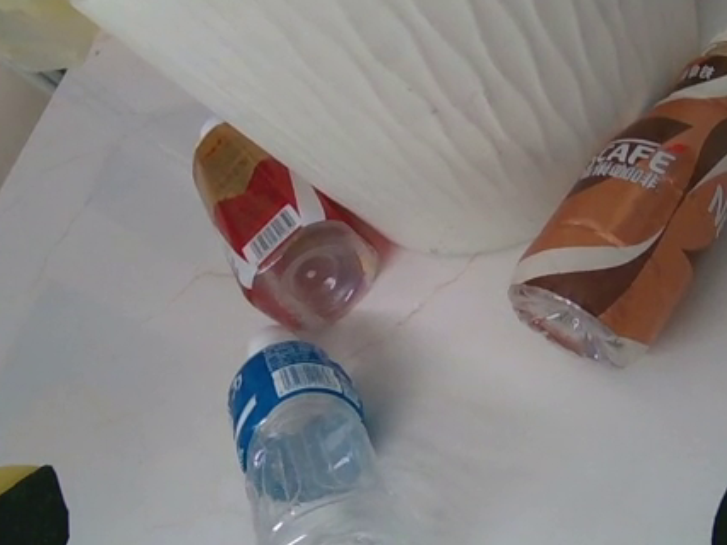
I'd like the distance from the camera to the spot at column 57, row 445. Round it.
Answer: 48 centimeters.
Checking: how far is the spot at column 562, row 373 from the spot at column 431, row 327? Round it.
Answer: 7 centimeters.
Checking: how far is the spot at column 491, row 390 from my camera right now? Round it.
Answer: 31 centimeters.
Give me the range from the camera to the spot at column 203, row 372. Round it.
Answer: 42 centimeters.
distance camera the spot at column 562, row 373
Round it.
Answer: 29 centimeters.
